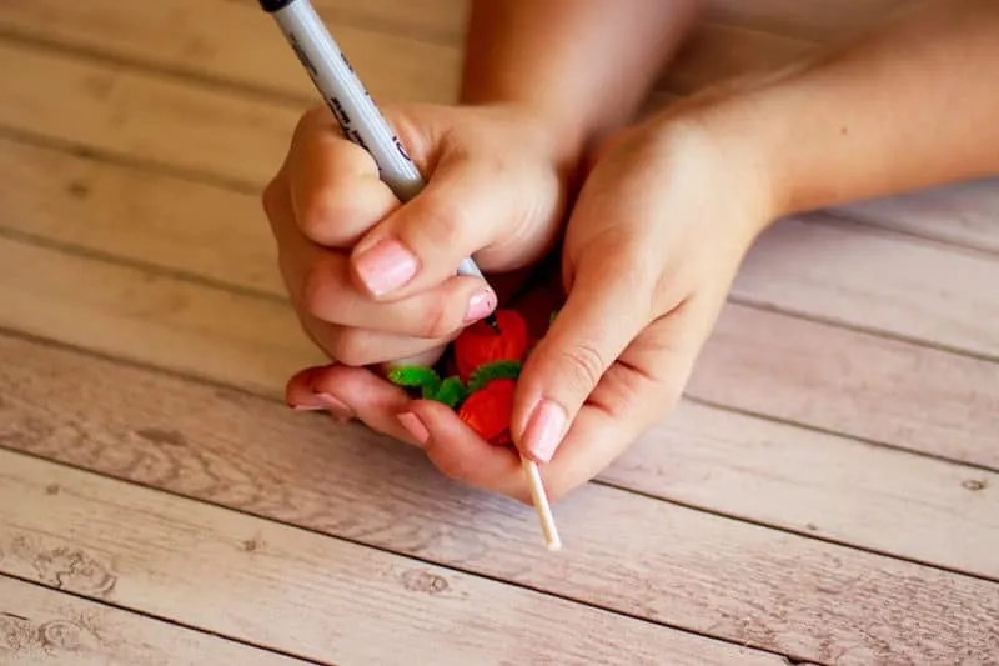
| the red craft object @ [491, 342] distance from viewpoint | 44.0cm |
